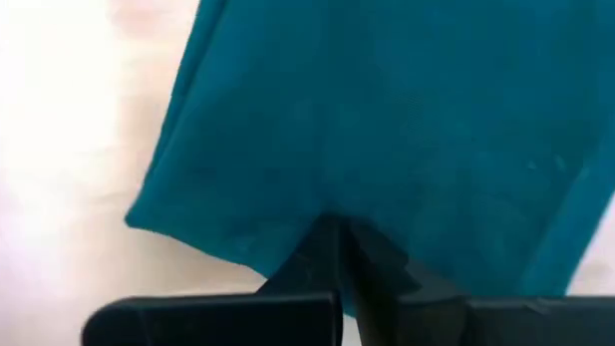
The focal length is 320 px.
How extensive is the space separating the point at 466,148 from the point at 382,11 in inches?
2.10

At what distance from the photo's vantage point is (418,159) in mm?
109

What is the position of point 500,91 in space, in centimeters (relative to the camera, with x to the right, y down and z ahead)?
(6.5, -2.8, 10.7)

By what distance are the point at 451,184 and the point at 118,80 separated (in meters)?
0.12

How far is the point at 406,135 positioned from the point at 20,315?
146 millimetres

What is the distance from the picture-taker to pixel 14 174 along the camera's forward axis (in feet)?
0.36

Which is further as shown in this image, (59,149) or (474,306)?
(59,149)

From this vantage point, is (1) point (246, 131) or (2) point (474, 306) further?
(1) point (246, 131)

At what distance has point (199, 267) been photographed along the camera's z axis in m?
0.11

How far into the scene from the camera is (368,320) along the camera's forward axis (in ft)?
0.25

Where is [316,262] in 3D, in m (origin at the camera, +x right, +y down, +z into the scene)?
(0.002, 0.020, 0.071)

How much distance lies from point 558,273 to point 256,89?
0.407 feet

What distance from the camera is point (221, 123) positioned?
106 mm

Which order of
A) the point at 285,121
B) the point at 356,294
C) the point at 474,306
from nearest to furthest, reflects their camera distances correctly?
the point at 474,306, the point at 356,294, the point at 285,121

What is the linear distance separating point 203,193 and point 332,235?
0.05 m

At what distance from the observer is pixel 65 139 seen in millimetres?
109

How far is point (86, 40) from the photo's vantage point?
10.7cm

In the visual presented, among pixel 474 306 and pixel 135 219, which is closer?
pixel 474 306

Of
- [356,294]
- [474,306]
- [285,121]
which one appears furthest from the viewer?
[285,121]

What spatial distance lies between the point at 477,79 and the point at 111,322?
0.382 feet

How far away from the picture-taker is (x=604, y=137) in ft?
0.36

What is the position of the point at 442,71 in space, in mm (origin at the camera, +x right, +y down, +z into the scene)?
(45, -34, 106)

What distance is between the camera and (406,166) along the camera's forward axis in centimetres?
10.9
